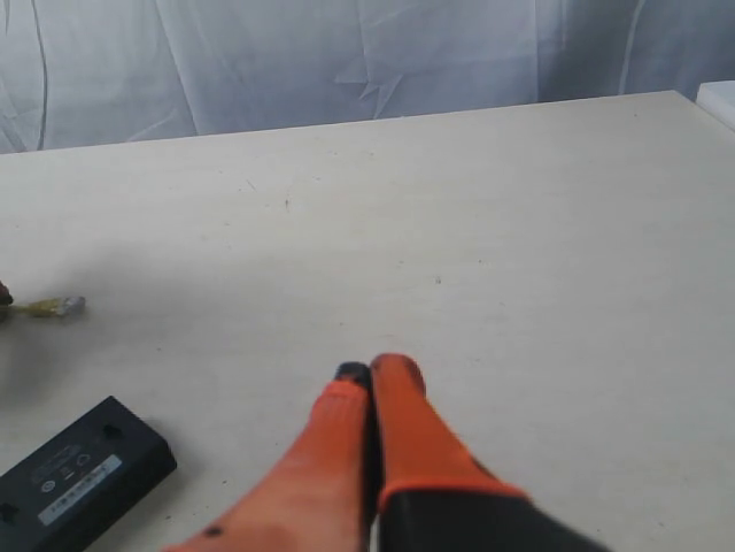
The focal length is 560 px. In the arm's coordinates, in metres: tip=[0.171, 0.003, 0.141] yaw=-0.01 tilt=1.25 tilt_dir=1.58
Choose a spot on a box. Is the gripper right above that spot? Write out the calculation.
Box: at (75, 478)
Spot straight below the gripper: below the picture
Offset right in the picture ≈ -0.150 m
Offset up in the picture ≈ 0.077 m
Picture right, in the arm's axes = (cos(yaw), sin(yaw)) = (cos(-0.01), sin(-0.01)) = (1.000, -0.010)
Picture up, in the arm's axes = (-sin(yaw), cos(yaw)) = (0.010, 1.000)
Move = offset right × picture right + offset up × picture up = -0.150 × (1.000, -0.010) + 0.077 × (0.010, 1.000) = (-0.149, 0.079) m
Goal = tip + move = (0.171, 0.003) + (-0.149, 0.079) = (0.022, 0.082) m
Length of the move = √((-0.149)² + 0.079²) = 0.169 m
Lined up (within 0.02 m)? 0.169 ≥ 0.02, so no
